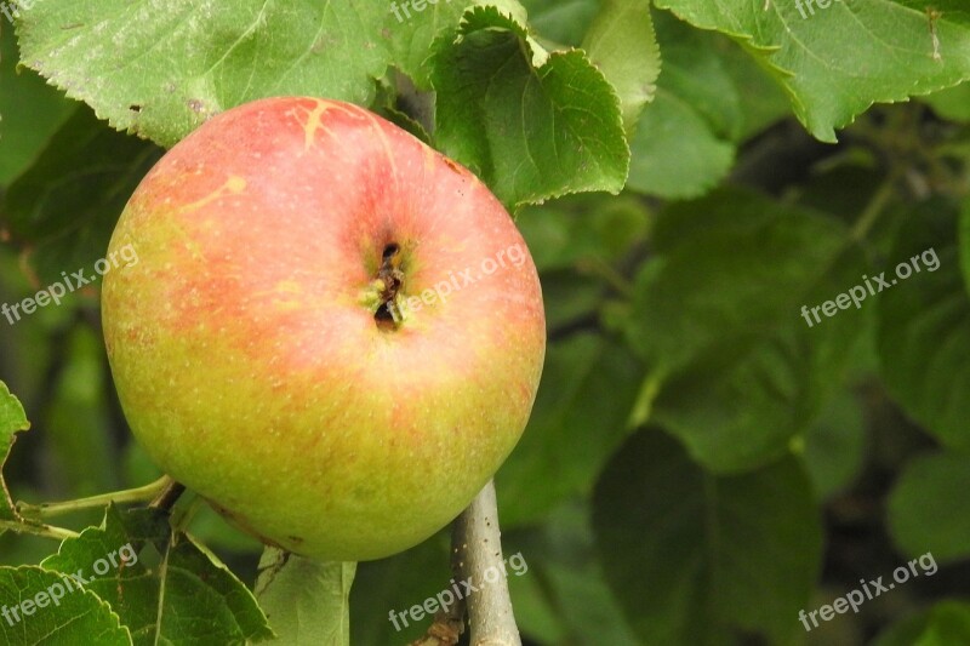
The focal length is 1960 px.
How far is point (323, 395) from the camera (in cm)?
30.5
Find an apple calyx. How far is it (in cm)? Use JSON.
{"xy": [388, 290], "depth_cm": 32.1}
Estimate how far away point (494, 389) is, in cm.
31.6
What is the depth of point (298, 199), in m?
0.314
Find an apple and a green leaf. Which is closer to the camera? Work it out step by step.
Apple: at (324, 326), depth ~ 30.8 cm
Green leaf: at (745, 323), depth ~ 51.2 cm
Comparison: 30.8 < 51.2
Closer: apple
